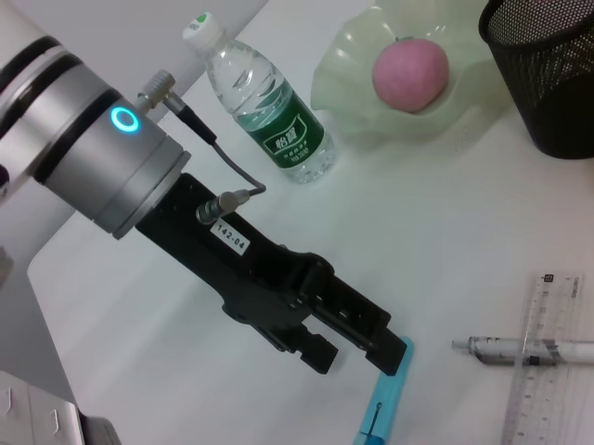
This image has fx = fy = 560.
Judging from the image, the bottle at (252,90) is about 18.0 centimeters long.
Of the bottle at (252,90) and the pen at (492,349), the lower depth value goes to the pen.
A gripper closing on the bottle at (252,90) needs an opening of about 5.7 centimeters.
